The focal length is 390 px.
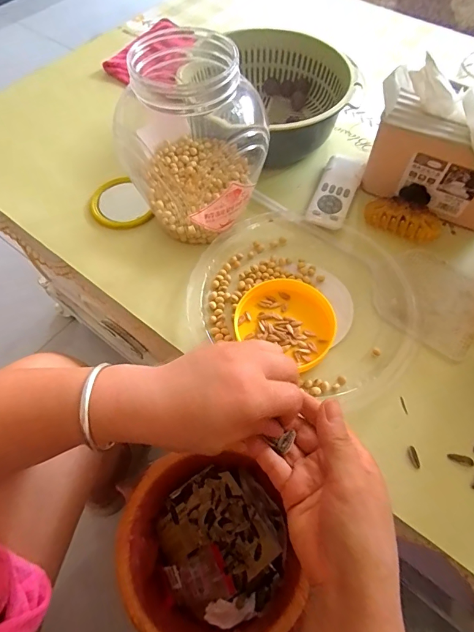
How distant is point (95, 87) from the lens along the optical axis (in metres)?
0.612

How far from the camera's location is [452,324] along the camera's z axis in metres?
0.402

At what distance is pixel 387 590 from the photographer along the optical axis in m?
0.221

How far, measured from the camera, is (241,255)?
445mm

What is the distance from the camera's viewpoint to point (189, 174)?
0.448m

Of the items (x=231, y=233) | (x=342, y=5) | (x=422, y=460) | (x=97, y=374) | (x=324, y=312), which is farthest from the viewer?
(x=342, y=5)

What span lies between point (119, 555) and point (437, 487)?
0.399m

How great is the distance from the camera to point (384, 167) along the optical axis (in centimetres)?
46.2

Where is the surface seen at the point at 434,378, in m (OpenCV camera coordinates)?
(0.189, 0.060, 0.370)

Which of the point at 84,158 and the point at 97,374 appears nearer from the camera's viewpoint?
the point at 97,374

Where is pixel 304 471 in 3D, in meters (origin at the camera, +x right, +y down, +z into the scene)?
(0.051, 0.118, 0.293)

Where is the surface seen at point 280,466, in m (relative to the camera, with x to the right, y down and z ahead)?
(0.033, 0.115, 0.295)

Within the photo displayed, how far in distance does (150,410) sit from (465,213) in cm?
44.0

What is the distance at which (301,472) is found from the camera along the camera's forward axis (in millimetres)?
293

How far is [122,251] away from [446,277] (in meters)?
0.373

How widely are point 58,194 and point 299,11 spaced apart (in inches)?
25.58

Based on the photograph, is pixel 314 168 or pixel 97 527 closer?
pixel 314 168

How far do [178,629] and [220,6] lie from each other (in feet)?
3.558

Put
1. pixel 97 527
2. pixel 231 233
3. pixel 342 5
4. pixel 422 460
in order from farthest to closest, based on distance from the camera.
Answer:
1. pixel 97 527
2. pixel 342 5
3. pixel 231 233
4. pixel 422 460

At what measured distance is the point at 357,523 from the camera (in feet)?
0.748

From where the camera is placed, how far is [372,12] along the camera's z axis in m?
0.752

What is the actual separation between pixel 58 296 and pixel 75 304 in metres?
0.056

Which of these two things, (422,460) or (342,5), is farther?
(342,5)
